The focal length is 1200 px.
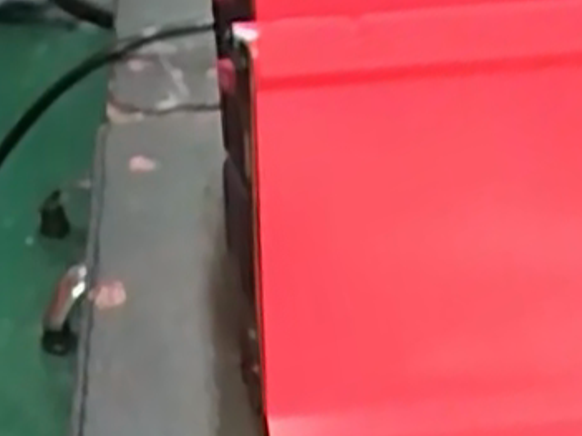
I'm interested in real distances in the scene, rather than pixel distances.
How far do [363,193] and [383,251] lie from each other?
3.5cm

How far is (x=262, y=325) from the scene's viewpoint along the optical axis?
1.423 ft

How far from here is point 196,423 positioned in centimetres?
46.3

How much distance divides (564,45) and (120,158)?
0.268 m

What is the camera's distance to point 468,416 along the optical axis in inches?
17.72

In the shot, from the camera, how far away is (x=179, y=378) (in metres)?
0.487

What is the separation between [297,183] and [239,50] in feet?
0.162

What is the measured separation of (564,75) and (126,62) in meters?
0.326

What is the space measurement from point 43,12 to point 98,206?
1315 millimetres

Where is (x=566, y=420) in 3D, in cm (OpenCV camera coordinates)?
(10.1, 7.5, 45.2)

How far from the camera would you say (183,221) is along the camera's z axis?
57.6 centimetres

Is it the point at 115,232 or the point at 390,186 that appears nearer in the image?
the point at 390,186

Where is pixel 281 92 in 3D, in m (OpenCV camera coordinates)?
(-0.003, -0.040, 0.384)

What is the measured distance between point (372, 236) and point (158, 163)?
18.8 centimetres

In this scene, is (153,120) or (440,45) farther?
(153,120)

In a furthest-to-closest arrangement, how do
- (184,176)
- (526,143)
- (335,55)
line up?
1. (184,176)
2. (526,143)
3. (335,55)

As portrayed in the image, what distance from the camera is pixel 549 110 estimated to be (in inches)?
15.87

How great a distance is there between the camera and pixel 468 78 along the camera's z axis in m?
0.390

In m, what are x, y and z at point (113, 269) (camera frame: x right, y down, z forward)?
(-0.080, 0.023, 0.538)

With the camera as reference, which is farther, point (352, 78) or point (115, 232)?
point (115, 232)

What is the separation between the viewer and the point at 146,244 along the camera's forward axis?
1.845 ft

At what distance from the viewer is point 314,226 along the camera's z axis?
1.412 ft

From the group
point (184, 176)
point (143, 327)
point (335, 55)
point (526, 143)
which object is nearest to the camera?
point (335, 55)
